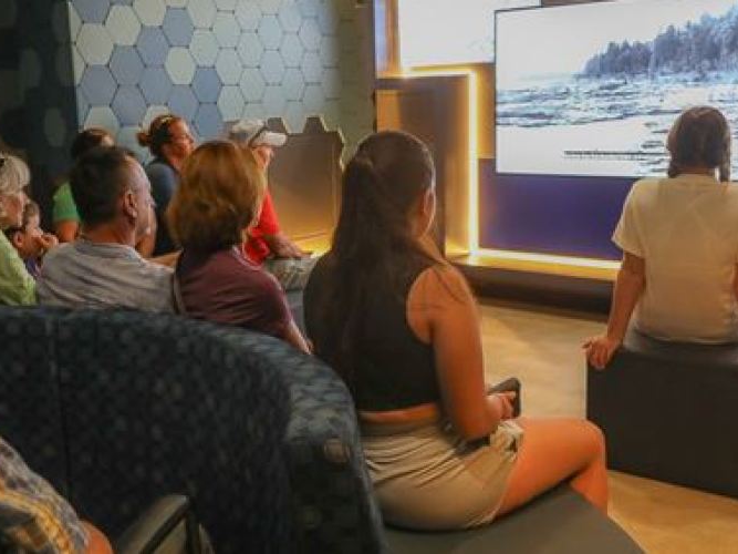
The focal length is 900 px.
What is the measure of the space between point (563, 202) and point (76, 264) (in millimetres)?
3118

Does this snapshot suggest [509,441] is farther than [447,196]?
No

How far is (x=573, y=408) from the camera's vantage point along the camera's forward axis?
3357 millimetres

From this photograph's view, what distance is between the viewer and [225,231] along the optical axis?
81.2 inches

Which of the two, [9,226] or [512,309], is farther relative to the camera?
[512,309]

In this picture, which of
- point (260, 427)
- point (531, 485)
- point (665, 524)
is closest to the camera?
point (260, 427)

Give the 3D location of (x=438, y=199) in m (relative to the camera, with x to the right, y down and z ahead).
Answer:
(0.39, -0.44, 5.11)

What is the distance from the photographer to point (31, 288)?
7.90 feet

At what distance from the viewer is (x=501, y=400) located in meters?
1.83

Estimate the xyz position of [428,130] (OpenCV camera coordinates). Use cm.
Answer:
(34, -83, 508)

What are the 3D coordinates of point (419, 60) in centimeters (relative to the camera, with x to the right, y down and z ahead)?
(29, -124, 518)

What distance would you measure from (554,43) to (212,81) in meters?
1.75

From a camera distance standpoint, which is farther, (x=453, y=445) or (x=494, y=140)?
(x=494, y=140)

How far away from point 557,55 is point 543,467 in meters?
3.15

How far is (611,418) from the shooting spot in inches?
110

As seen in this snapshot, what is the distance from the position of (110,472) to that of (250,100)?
10.5ft

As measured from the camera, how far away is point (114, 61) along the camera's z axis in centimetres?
419

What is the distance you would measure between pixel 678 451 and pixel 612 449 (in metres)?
0.21

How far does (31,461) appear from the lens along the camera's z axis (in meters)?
2.08

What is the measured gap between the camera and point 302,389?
1.35m

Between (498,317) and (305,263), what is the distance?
4.64 ft

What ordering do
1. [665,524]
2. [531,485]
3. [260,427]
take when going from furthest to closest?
[665,524] > [531,485] > [260,427]

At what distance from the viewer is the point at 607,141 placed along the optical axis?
4433 millimetres
